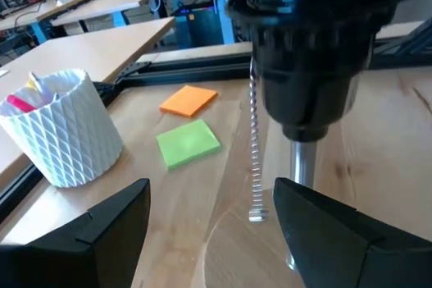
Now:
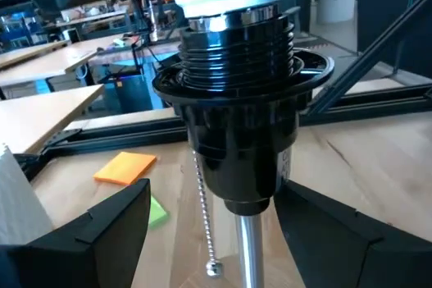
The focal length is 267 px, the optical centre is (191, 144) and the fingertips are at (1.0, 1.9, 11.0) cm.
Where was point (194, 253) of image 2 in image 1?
[241, 183]
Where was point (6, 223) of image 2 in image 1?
[88, 138]
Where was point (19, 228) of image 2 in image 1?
[98, 143]
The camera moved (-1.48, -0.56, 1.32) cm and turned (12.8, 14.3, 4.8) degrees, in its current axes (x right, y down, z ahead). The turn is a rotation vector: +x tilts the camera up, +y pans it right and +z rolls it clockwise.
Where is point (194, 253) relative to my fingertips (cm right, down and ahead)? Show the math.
In image 1: (241, 183)
Lens distortion: small
Without the rotation = (241, 183) rotated by (-12.8, -14.3, -4.8) degrees = (180, 244)
Parallax in x = 180 - 194 = -14 px
Pixels from centre = 180 - 191 = -11 px
Depth = (focal length * move right - pixels from centre * move ahead) / parallax = (267 * (-1.48) - (-11) * 1.32) / (-14) = (-395.16 - (-14.52)) / (-14) = -380.64 / (-14) = 27.2 cm
Right of the camera = (x - centre x) * depth / focal length = (194 - 191) * 27.2 / 267 = 0.3 cm
Down from the camera = (y - centre y) * depth / focal length = (253 - 144) * 27.2 / 267 = 11.1 cm
Offset = (right, down, depth) - fingertips = (0.3, 11.1, 27.2) - (1.0, 1.9, 11.0) = (-0.7, 9.2, 16.2) cm
If I closed now, would that point be between the fingertips? no
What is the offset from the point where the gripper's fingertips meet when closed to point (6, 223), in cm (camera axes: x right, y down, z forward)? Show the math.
In image 1: (88, 138)
Lens distortion: small
Without the rotation = (88, 138) rotated by (-12.8, -14.3, -4.8) degrees = (0, 216)
Parallax in y = 216 - 223 = -7 px, too small to triangulate
Depth by eye ≈ 26.5 cm
Right of the camera ≈ -18.7 cm
Down from the camera ≈ 8.0 cm
Offset = (right, down, depth) - fingertips = (-18.7, 8.0, 26.5) - (1.0, 1.9, 11.0) = (-19.7, 6.1, 15.5) cm
If I closed now, would that point be between the fingertips? no
